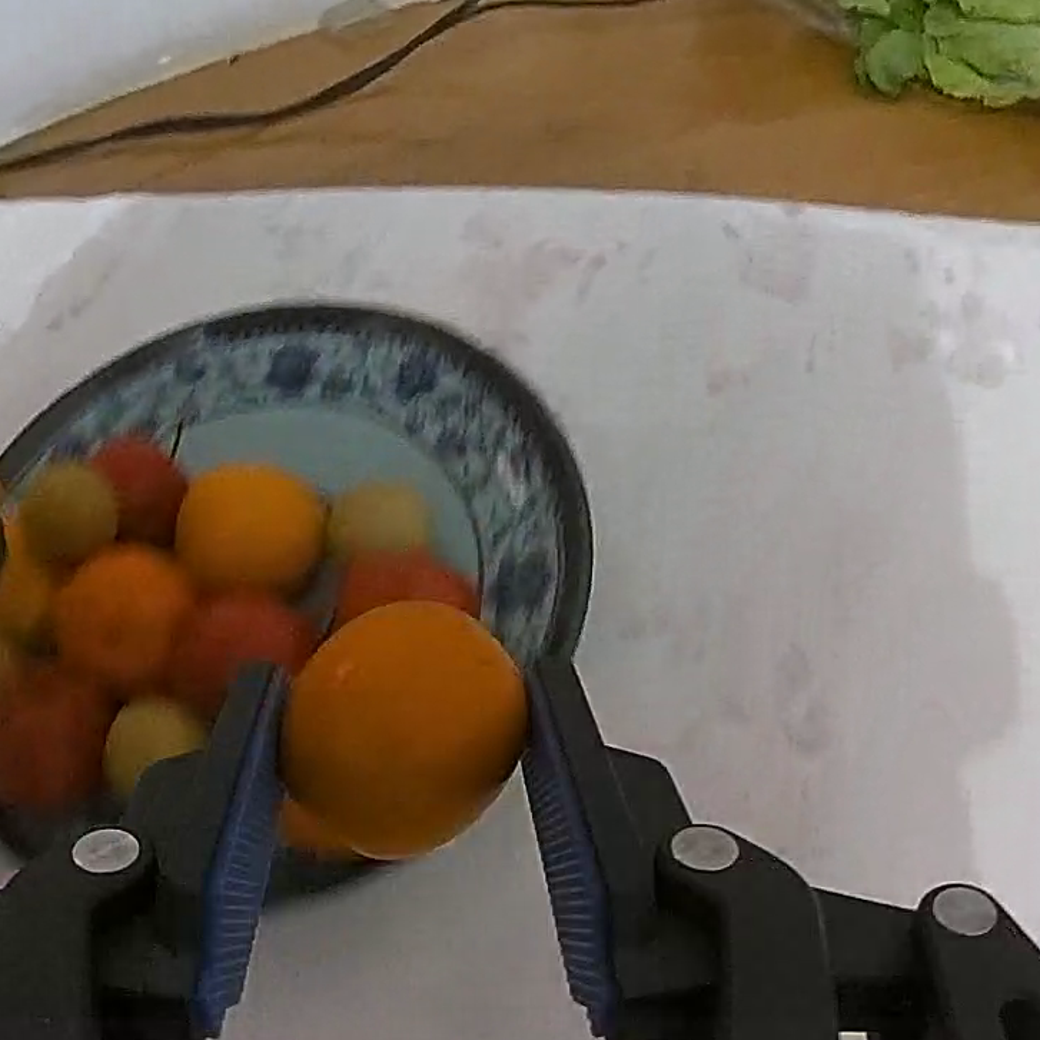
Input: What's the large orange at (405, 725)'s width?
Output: Approx. 2.8 centimetres.
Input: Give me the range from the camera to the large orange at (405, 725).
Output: Approx. 10.0 centimetres.
